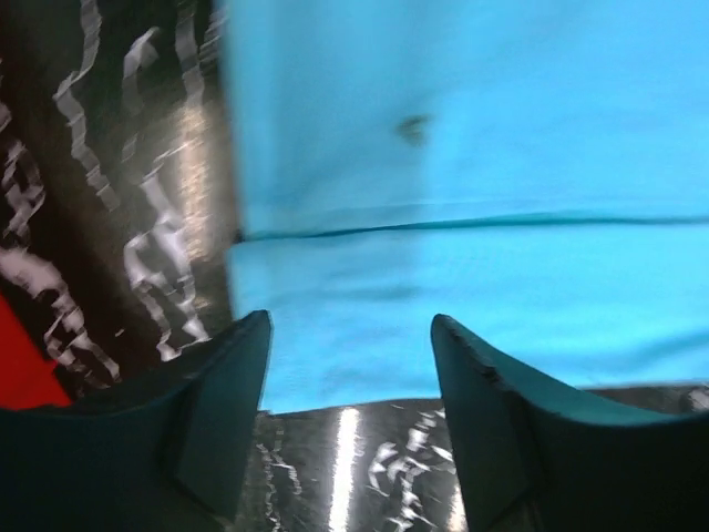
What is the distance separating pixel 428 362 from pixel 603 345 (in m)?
0.094

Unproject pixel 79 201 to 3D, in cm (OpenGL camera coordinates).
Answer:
(-11.2, 2.8, -17.2)

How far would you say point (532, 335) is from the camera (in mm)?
216

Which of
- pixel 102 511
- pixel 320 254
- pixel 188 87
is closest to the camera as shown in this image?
pixel 102 511

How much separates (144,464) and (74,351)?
6.46 inches

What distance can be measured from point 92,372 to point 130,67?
13.7 centimetres

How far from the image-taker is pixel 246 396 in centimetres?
12.2

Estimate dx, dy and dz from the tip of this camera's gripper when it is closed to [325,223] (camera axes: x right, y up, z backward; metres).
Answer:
(-0.011, 0.039, -0.036)

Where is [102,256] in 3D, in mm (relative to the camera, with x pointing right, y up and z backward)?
(-108, 6, -182)

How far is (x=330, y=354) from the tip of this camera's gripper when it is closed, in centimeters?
6.5

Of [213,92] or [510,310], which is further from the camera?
[510,310]

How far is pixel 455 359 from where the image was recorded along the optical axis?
0.125 meters

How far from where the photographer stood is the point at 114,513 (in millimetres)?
63

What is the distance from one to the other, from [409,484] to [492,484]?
177 mm

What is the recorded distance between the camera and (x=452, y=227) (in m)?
0.192

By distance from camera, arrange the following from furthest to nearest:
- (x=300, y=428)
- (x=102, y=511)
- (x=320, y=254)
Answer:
(x=300, y=428) → (x=320, y=254) → (x=102, y=511)

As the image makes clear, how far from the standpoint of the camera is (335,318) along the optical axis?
0.665ft

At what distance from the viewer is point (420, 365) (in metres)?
0.217

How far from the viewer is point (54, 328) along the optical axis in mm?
192

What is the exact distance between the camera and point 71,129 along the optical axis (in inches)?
6.38

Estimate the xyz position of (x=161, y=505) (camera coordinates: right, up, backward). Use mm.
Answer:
(-33, -40, -73)

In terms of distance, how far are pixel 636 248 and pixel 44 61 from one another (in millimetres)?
260

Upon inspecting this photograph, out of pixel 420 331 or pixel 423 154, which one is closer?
pixel 423 154

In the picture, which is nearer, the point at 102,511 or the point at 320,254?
the point at 102,511

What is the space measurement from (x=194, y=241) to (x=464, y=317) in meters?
0.129

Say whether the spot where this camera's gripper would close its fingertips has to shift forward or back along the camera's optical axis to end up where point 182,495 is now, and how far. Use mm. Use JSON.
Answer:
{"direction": "back", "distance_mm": 70}

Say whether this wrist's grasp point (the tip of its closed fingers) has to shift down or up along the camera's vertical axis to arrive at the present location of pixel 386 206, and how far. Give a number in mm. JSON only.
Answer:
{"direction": "up", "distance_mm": 46}
